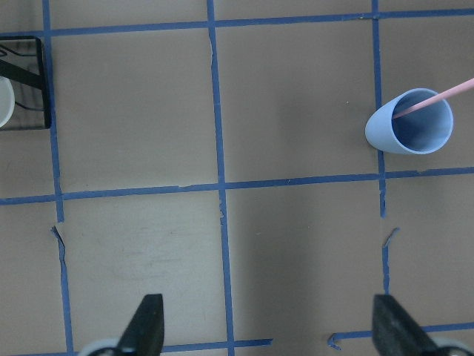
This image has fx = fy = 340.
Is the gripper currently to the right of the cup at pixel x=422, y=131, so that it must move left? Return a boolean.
False
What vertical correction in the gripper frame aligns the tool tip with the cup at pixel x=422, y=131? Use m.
The up/down move of the end effector in its own frame that lines it up with the cup at pixel x=422, y=131 is 0.087 metres up.
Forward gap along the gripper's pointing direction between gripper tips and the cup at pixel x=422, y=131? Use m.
The axial distance from the jaws to the cup at pixel x=422, y=131 is 0.318 metres.
